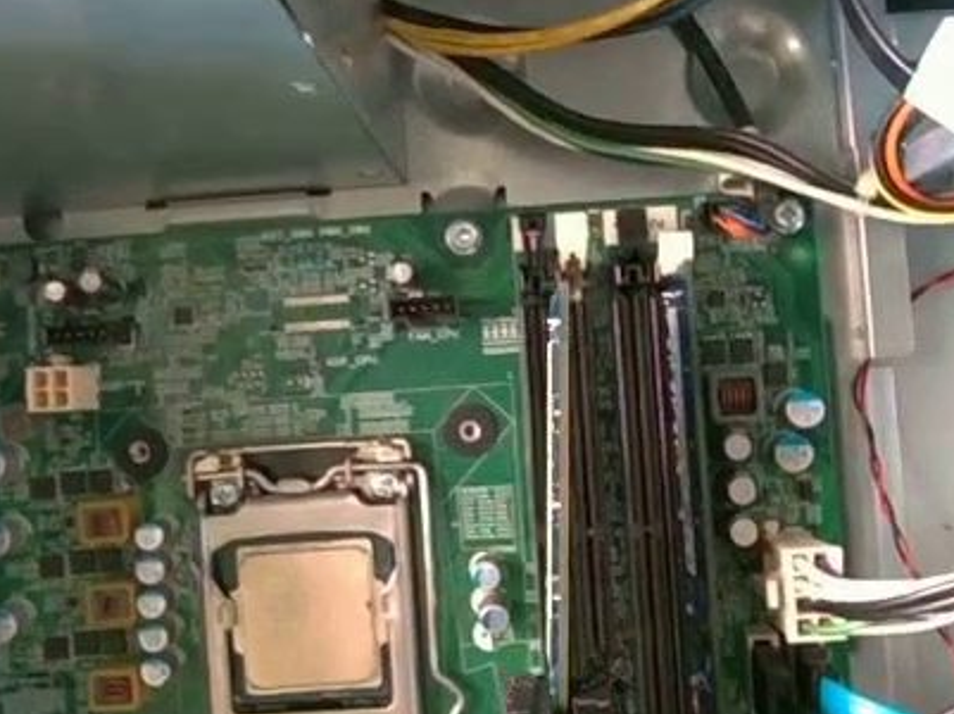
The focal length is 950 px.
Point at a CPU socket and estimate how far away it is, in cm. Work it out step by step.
Position in the image: (308, 524)
Opposite edges: (205, 610), (419, 598)
Apparent size = √((419 - 205)² + (610 - 598)²) = 214 px
Physical size ≈ 4.7 cm
Depth = focal length · physical size / apparent size = 950 · 4.7 / 214 = 20.9 cm
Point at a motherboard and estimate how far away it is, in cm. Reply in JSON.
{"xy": [186, 524], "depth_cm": 21.0}
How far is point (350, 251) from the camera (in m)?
0.214
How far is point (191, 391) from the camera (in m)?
0.214
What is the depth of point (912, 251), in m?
0.221
